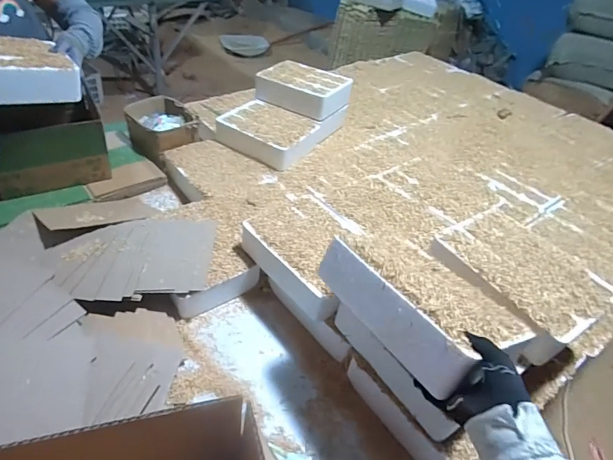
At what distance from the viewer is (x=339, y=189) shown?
0.910 m

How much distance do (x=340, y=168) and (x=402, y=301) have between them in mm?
692

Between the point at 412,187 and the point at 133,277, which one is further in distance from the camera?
the point at 412,187

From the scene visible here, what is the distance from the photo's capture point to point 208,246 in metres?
0.787

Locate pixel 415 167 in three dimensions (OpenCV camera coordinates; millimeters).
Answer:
(271, -157, 1043)

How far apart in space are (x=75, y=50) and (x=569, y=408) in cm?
194.9

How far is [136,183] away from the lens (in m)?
0.998

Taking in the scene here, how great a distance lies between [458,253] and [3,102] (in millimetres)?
899

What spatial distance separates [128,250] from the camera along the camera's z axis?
0.758 m

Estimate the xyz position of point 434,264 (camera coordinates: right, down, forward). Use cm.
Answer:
(19.5, 5.4, 63.8)

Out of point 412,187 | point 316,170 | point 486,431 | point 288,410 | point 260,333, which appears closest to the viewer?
point 486,431

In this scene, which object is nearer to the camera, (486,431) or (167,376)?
(486,431)

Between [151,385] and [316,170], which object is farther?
[316,170]

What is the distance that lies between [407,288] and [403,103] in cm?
121.2

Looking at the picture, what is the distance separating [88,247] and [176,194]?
13.41 inches

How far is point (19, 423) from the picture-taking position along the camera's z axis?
0.509 m

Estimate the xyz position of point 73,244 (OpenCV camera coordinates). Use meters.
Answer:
(-0.466, 0.028, 0.759)

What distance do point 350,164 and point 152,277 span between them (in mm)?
662

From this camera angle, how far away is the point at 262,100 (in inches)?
48.18

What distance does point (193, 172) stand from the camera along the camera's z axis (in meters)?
1.006

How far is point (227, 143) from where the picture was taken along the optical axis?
1.132m

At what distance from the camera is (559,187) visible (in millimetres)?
1232

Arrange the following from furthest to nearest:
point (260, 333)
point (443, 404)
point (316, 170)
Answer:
1. point (316, 170)
2. point (260, 333)
3. point (443, 404)
